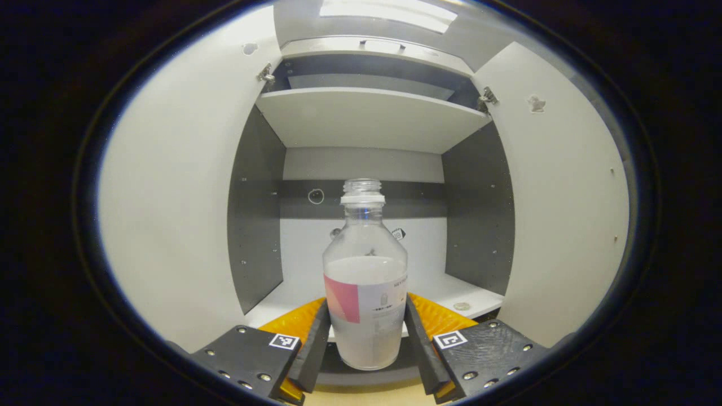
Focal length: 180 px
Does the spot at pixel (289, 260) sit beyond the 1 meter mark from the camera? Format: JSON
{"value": false}
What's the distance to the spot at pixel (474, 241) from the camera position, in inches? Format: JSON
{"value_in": 15.5}
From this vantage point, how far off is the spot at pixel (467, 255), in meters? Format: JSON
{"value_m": 0.415}
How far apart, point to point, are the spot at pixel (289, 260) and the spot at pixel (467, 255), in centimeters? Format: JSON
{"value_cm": 49.3}
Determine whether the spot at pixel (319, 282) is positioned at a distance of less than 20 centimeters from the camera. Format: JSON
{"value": false}
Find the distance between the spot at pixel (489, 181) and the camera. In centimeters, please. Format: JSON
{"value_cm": 34.2}
